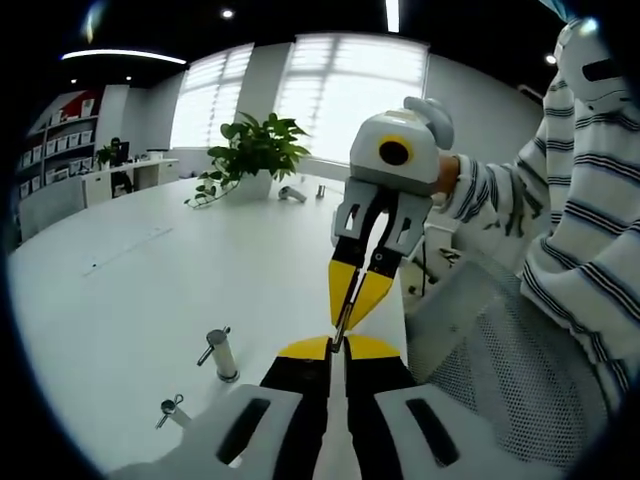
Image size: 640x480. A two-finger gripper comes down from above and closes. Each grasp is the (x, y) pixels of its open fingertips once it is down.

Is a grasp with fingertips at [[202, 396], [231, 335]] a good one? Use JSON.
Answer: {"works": true}

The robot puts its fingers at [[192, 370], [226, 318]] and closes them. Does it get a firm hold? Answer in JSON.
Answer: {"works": false, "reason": "slips"}

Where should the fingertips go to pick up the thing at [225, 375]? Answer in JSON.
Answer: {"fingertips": [[197, 346], [246, 369]]}

